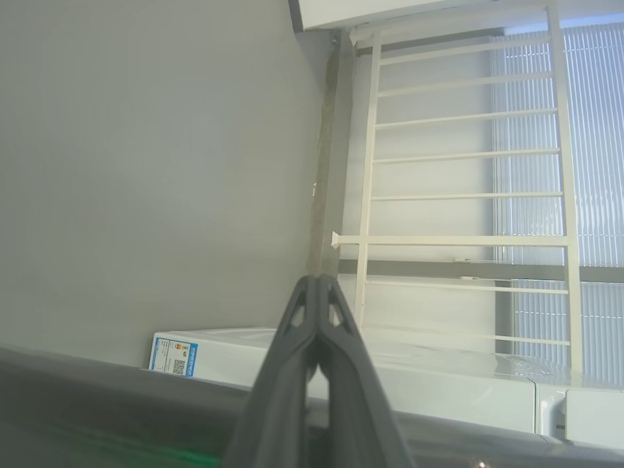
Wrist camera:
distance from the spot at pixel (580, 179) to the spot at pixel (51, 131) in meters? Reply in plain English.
A straight line from the spot at pixel (580, 179) to the spot at pixel (51, 131) would be 1.438 m long.
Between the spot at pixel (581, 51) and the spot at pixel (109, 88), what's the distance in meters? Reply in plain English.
The direct distance between the spot at pixel (581, 51) and the spot at pixel (109, 88) works out to 1.504 m.
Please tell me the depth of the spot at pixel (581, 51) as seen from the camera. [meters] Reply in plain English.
The distance from the camera to the spot at pixel (581, 51) comes out to 1.080 m.
